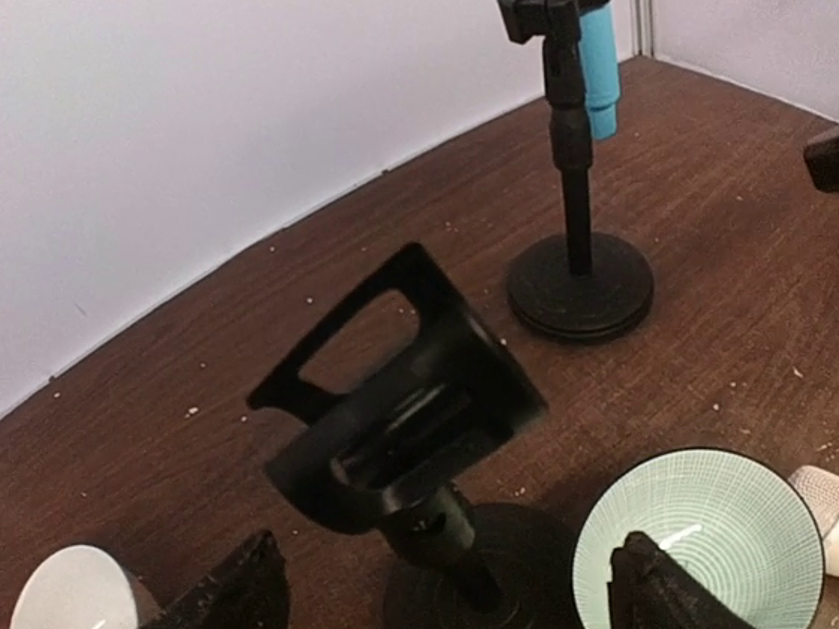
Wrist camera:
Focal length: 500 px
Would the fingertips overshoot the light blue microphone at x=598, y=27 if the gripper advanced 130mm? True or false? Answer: false
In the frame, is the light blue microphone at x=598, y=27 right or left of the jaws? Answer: right
